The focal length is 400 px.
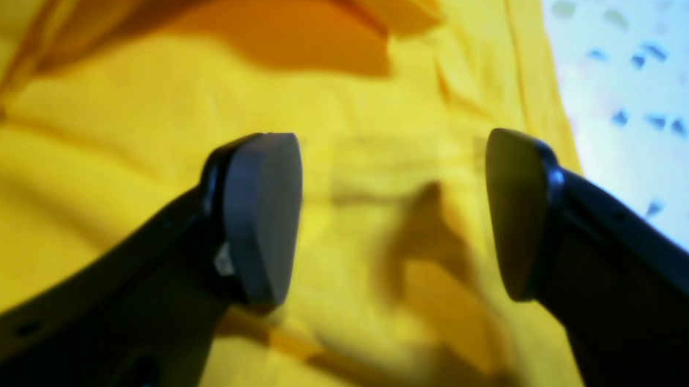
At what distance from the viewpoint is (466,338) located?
0.12m

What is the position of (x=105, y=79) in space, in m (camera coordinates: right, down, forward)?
(-0.074, -0.036, 0.131)

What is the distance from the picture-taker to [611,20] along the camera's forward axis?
15.7cm

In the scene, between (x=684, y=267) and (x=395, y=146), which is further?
(x=395, y=146)

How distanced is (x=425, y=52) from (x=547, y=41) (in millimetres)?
52

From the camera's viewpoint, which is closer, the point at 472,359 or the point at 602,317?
the point at 602,317

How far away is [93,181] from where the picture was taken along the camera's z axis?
12.3cm

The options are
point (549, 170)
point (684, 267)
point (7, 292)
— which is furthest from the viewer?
point (7, 292)

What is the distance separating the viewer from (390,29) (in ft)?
0.46

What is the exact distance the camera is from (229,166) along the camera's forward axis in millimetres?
83

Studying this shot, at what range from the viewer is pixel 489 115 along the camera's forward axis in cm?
13.8

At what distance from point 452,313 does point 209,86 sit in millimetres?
105

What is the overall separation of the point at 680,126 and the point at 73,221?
21.1 centimetres

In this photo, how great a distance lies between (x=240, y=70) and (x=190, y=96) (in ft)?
0.06

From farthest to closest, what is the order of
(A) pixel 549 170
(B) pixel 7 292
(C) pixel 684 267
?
(B) pixel 7 292 > (A) pixel 549 170 > (C) pixel 684 267

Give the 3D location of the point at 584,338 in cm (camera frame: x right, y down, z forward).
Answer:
(4.5, 2.7, 7.3)

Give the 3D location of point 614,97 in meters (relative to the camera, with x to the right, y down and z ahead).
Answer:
(0.107, -0.038, 0.146)

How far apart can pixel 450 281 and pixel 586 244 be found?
0.06m

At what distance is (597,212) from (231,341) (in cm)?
9.5

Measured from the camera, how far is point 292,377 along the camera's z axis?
113 millimetres

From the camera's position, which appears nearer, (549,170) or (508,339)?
(549,170)

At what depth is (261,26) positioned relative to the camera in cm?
14.2

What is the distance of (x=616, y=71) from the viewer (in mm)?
150
